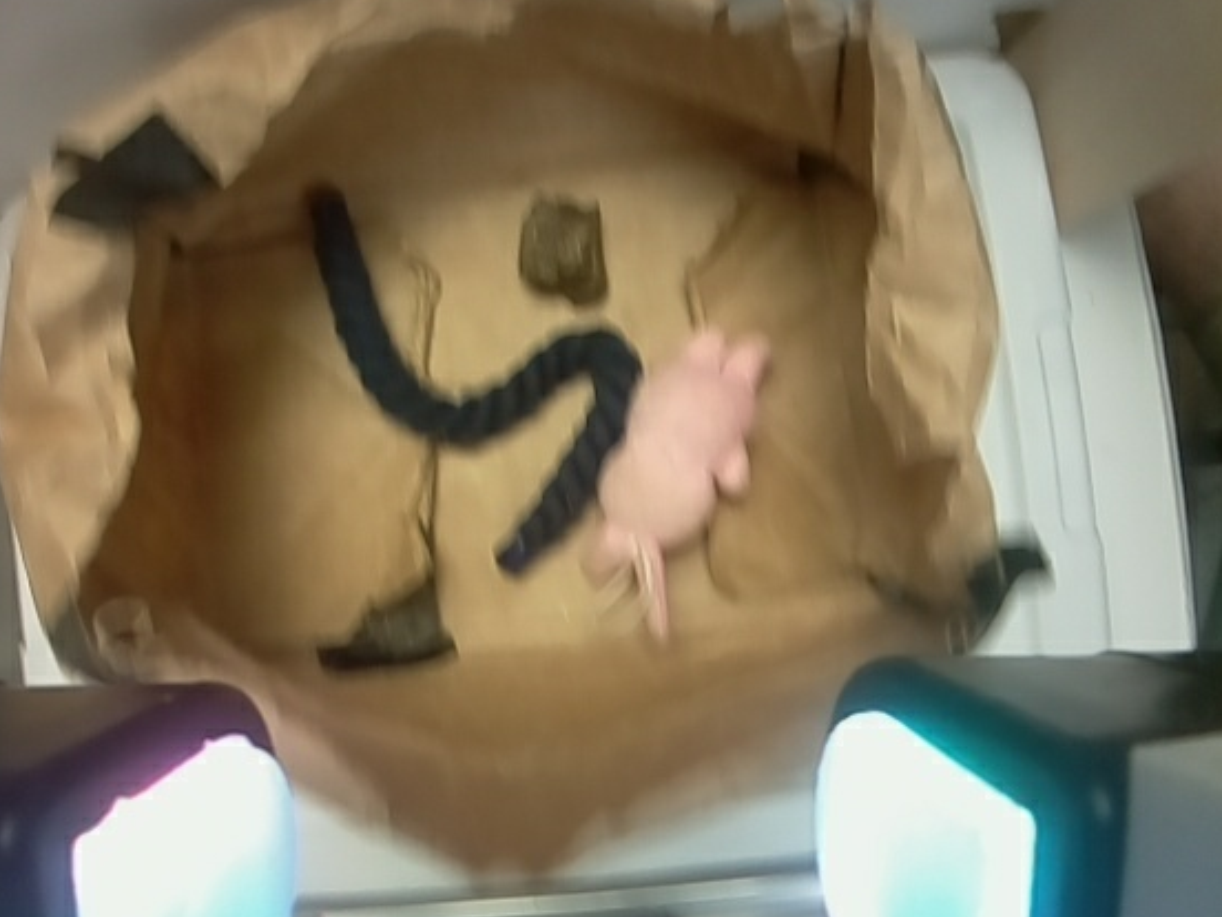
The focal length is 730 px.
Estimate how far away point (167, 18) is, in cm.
20.6
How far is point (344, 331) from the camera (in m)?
0.252
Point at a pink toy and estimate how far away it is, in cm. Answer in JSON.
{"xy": [680, 452], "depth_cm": 23.0}
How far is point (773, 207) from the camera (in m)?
0.256
